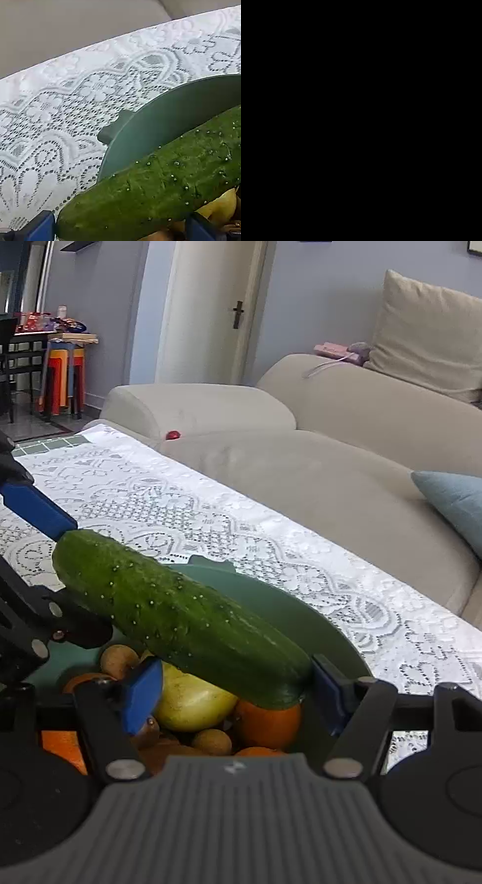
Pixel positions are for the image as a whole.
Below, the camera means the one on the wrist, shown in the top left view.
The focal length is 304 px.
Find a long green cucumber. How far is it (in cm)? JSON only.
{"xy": [182, 175], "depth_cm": 13.8}
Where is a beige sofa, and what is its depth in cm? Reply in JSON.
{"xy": [40, 8], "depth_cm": 59.4}
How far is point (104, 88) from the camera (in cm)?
38.5
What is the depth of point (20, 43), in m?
0.525
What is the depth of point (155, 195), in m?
0.136
